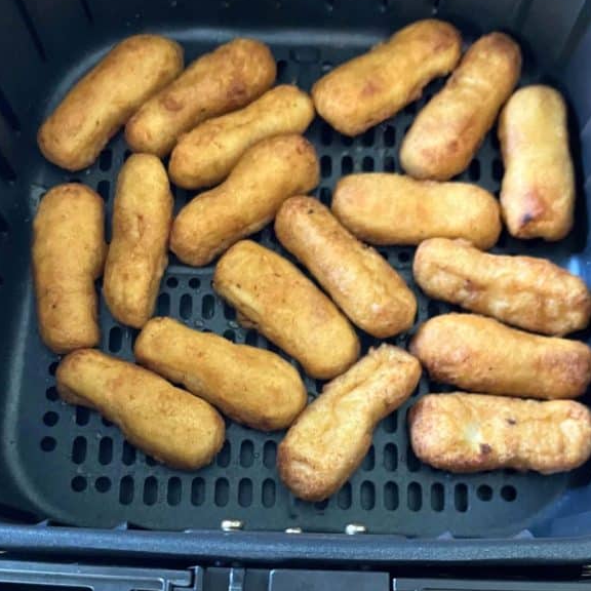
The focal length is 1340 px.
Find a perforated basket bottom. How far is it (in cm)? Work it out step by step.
Pixel: (247, 468)
Edge pixels: (14, 451), (577, 270)
Apparent size = sqrt((577 - 14)^2 + (451 - 270)^2) = 591 px
Real size: about 21.8 cm
Distance from the camera = focal length * real size / apparent size = 1340 * 21.8 / 591 = 49.4 cm
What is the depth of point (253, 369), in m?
0.490
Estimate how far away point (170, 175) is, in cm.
52.2
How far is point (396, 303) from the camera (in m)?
0.502
